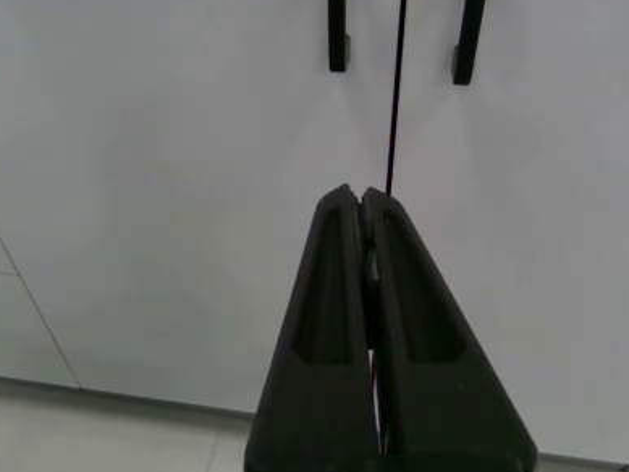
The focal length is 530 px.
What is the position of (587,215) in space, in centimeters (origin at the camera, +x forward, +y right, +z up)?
(39.5, 20.5, 1.5)

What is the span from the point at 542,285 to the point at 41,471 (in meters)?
0.679

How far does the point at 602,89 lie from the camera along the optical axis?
33.1 centimetres

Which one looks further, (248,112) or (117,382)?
(117,382)

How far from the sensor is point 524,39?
318 mm

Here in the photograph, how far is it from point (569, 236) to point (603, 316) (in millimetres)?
100

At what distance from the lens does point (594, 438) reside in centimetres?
58.6

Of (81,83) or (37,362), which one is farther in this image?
(37,362)

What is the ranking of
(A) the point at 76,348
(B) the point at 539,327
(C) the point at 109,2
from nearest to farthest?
1. (C) the point at 109,2
2. (B) the point at 539,327
3. (A) the point at 76,348

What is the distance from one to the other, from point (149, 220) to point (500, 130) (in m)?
0.305

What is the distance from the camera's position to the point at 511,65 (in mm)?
330

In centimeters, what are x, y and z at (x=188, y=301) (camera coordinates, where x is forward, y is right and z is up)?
(54.6, -12.7, -6.7)

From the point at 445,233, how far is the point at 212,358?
315 mm

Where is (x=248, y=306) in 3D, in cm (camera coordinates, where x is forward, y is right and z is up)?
(53.5, -6.5, -7.1)

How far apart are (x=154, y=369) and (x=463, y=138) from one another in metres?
0.461

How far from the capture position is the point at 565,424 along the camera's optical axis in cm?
57.6

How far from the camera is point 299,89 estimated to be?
37.1 cm

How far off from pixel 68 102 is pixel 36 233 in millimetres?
168

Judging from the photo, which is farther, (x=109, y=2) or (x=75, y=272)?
(x=75, y=272)

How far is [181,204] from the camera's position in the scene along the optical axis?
1.509ft

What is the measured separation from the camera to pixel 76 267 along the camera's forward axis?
54.2cm

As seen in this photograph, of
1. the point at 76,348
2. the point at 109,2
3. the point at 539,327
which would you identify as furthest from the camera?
the point at 76,348

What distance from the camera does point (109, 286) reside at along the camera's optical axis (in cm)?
55.3
